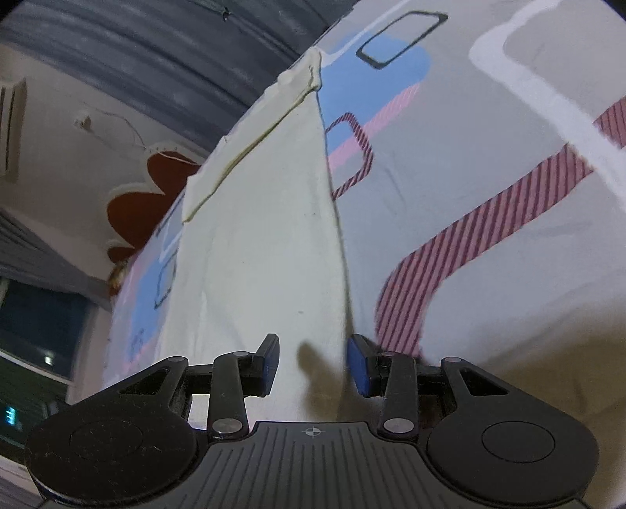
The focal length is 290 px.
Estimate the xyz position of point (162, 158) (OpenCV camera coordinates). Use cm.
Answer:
(-88.4, -66.0, 146.6)

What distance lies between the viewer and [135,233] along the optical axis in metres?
1.861

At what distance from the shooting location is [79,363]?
1584mm

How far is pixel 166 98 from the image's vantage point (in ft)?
3.738

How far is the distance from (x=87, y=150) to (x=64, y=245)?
38.94 inches

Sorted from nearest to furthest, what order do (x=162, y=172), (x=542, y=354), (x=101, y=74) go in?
(x=542, y=354) → (x=101, y=74) → (x=162, y=172)

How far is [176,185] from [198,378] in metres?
1.815

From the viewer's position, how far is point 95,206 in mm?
1653

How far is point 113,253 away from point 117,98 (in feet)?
4.473

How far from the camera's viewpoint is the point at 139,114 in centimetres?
125.7

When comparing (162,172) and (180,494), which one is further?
(162,172)

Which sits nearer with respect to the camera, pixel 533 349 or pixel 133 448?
pixel 133 448

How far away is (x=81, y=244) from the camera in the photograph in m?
1.907

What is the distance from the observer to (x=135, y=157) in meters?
1.455

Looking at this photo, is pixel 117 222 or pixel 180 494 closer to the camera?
pixel 180 494

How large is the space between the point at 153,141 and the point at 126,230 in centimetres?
77.4

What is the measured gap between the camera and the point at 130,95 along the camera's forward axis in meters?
1.077

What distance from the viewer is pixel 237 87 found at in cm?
118.2

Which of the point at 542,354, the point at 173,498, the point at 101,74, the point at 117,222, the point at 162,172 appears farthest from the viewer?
the point at 117,222

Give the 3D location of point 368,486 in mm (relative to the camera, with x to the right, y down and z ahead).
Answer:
(10, 38, 41)

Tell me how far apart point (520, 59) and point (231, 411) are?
0.933 ft

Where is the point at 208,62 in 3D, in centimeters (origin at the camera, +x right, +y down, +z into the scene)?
(-49.5, -98.2, 105.4)

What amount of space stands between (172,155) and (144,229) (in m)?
0.660
